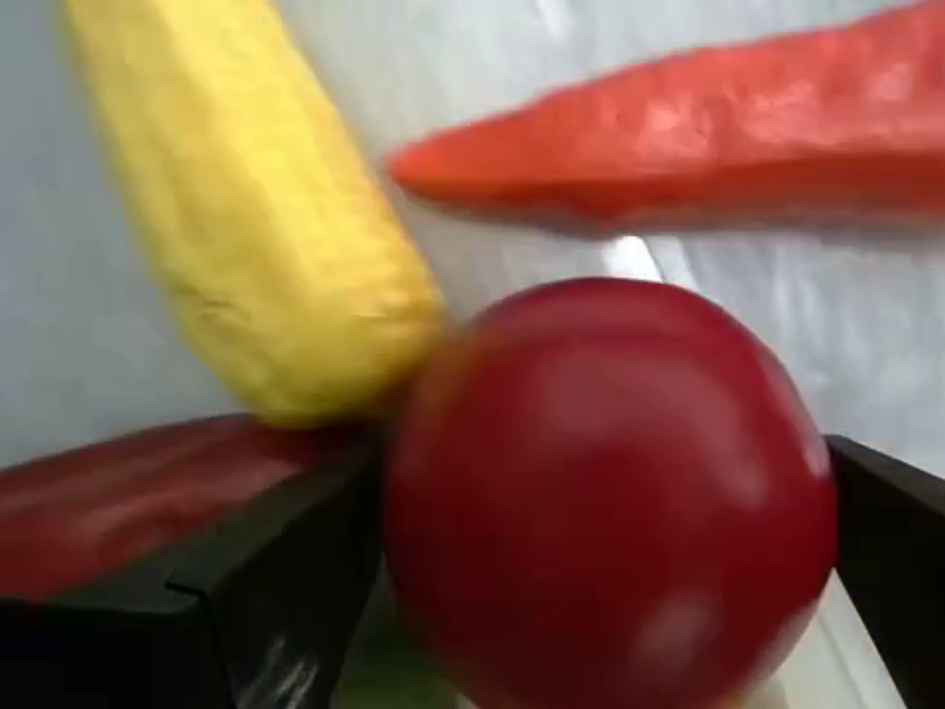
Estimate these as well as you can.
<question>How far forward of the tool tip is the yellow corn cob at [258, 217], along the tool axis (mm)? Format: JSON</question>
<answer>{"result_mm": 8}</answer>
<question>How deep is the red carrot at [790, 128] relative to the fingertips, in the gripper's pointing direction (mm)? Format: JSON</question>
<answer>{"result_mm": 28}</answer>
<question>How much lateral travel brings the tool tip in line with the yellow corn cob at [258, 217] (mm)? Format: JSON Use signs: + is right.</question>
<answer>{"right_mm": -55}</answer>
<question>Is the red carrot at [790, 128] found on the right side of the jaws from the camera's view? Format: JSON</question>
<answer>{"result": true}</answer>
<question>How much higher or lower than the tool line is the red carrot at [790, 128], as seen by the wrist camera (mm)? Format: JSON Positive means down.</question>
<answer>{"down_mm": -54}</answer>
